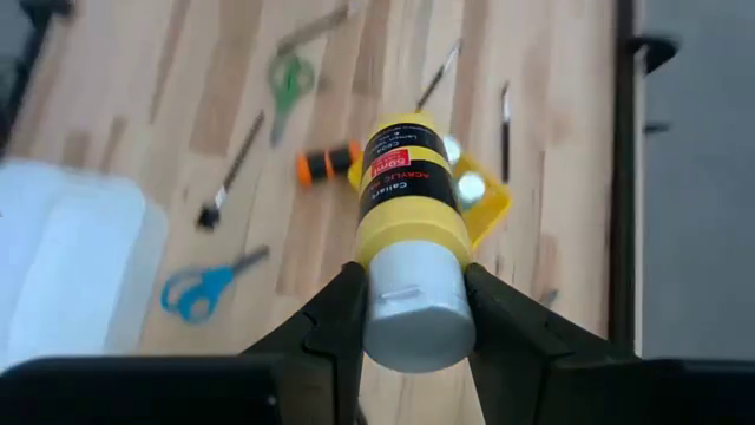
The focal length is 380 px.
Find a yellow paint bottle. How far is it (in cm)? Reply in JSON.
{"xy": [413, 237], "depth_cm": 9.7}
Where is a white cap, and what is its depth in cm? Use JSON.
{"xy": [420, 325], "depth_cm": 8.4}
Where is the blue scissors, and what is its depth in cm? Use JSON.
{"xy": [203, 282], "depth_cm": 41.7}
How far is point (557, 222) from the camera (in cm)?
48.5
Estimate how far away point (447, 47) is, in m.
0.51
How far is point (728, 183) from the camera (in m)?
1.47
